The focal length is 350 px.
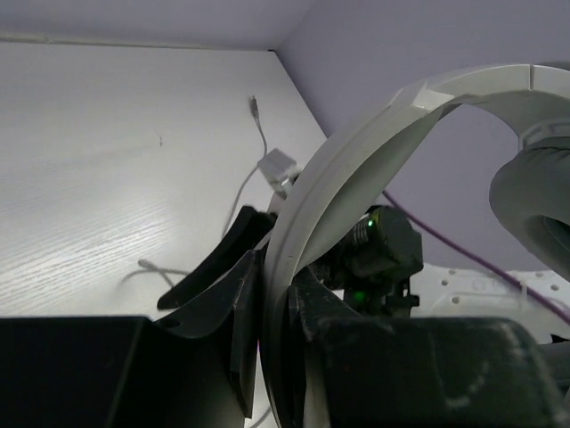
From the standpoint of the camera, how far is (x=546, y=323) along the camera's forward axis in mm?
350

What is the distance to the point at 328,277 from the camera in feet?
1.167

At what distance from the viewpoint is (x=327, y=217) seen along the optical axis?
4.57 inches

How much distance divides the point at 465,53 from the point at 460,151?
0.627 ft

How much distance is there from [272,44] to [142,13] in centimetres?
38.2

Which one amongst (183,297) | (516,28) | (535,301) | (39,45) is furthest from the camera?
(516,28)

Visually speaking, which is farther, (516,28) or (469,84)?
(516,28)

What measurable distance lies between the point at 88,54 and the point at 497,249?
0.866m

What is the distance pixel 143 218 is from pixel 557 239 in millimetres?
476

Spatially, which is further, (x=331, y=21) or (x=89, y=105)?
(x=331, y=21)

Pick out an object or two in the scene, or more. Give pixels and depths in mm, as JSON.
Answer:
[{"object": "headphones", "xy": [356, 160], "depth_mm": 104}]

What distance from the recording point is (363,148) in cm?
10.4

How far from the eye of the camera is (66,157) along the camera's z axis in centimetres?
46.6

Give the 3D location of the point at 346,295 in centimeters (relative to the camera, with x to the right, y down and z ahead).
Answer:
(6.4, 8.3, 38.1)

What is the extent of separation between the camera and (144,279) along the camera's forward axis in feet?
1.525

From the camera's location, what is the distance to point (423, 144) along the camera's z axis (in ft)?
2.552

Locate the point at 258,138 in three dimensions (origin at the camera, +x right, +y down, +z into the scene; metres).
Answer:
(-0.061, -0.170, 0.736)

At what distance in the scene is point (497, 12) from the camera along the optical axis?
0.624 meters
